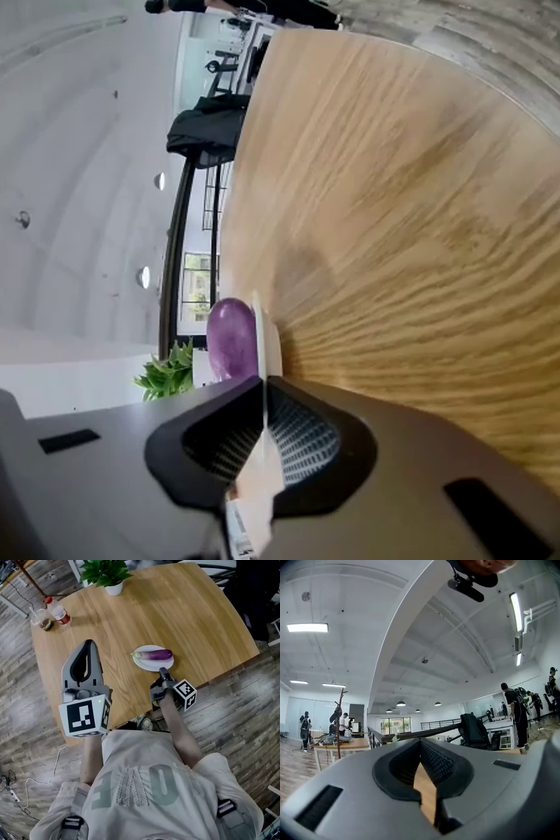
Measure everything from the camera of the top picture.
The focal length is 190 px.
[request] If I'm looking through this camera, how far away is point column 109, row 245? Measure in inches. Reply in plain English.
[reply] The distance from the camera to point column 109, row 245 is 133.1 in.
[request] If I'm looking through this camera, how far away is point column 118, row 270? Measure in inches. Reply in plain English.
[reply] The distance from the camera to point column 118, row 270 is 150.2 in.
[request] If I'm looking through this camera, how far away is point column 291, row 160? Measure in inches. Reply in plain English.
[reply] The distance from the camera to point column 291, row 160 is 6.1 in.
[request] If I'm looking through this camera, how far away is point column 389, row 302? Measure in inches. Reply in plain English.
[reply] The distance from the camera to point column 389, row 302 is 2.7 in.
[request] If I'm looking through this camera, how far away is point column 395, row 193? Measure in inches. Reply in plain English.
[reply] The distance from the camera to point column 395, row 193 is 2.5 in.
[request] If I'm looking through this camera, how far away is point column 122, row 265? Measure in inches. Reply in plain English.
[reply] The distance from the camera to point column 122, row 265 is 156.0 in.
